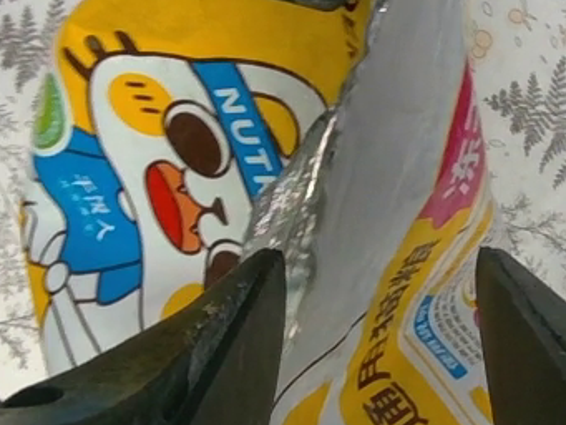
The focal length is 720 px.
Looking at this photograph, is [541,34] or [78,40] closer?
[78,40]

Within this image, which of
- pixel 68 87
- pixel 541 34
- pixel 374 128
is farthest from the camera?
pixel 541 34

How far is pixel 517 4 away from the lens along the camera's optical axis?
397mm

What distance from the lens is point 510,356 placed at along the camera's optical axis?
0.350 feet

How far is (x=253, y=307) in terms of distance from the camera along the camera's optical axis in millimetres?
117

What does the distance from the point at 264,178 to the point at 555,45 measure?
0.26 metres

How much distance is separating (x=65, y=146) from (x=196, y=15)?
80 millimetres

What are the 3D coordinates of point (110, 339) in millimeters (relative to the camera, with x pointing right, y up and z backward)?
(-59, -44, -264)

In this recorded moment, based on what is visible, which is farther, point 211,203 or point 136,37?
point 211,203

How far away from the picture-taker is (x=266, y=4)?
185 mm

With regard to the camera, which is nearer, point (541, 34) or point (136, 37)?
point (136, 37)

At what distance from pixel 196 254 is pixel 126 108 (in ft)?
0.18

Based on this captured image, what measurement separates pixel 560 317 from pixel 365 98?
68 millimetres

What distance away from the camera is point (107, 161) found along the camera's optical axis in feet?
0.81

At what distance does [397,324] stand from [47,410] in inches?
5.92

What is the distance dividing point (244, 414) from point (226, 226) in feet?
0.42

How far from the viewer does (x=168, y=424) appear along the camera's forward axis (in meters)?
0.08

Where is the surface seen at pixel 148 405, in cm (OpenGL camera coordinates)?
(-1.3, -1.9, -7.6)

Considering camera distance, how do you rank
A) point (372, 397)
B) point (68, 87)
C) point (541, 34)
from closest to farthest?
point (372, 397), point (68, 87), point (541, 34)

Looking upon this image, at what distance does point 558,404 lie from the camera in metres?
0.08

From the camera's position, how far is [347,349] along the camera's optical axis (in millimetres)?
194

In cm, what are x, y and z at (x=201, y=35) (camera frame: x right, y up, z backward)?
(-2.2, 4.9, -20.0)

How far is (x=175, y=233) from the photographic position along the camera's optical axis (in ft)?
0.82
